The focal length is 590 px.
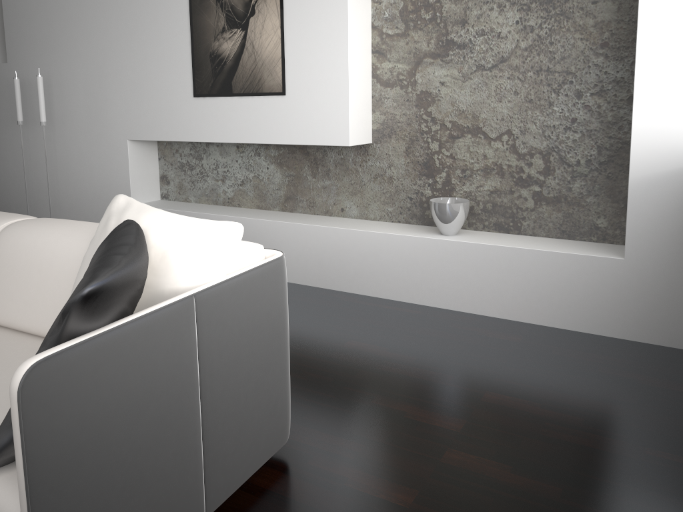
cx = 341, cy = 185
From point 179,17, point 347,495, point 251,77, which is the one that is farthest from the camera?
point 179,17

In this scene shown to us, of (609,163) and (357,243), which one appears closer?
(609,163)

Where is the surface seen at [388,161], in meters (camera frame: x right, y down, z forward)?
(0.29, -0.15, 3.56)

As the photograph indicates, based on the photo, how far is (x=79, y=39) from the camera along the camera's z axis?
4.40 metres

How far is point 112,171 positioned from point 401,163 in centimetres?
226

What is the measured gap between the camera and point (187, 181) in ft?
14.5

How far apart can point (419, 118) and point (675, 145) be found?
1341 mm

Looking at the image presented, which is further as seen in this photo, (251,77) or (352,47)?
(251,77)

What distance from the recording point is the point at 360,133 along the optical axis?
11.4 ft

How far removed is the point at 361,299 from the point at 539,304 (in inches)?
38.5

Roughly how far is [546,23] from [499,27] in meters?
0.24

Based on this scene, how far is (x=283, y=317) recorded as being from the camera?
1791mm

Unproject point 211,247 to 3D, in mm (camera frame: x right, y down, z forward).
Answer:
(-349, 165, 1579)

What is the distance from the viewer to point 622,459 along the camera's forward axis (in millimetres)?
1840

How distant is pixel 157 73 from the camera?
4.05m

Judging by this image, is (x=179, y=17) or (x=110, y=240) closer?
(x=110, y=240)

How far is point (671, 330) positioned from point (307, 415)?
5.61 ft

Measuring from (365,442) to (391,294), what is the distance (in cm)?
143

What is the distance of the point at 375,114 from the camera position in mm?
3568

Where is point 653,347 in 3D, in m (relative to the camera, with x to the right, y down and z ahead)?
(1.42, 0.73, 2.67)

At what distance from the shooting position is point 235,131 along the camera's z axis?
3771 millimetres

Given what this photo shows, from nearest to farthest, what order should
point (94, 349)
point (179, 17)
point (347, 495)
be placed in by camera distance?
point (94, 349) → point (347, 495) → point (179, 17)

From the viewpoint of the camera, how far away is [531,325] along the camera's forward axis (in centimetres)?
295
